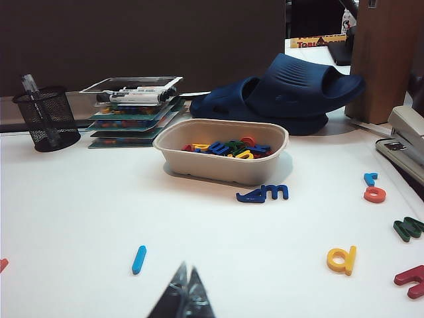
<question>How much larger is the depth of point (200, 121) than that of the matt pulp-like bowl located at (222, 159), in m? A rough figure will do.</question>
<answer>0.12 meters</answer>
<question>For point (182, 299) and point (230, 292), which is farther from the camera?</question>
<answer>point (230, 292)</answer>
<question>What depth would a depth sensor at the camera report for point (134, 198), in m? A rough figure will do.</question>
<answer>0.40 meters</answer>
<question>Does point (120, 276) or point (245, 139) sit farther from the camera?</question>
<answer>point (245, 139)</answer>
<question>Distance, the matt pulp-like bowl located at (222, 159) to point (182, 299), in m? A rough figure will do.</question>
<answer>0.30 meters</answer>
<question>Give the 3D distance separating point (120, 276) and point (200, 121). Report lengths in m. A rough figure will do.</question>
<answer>0.27 meters</answer>
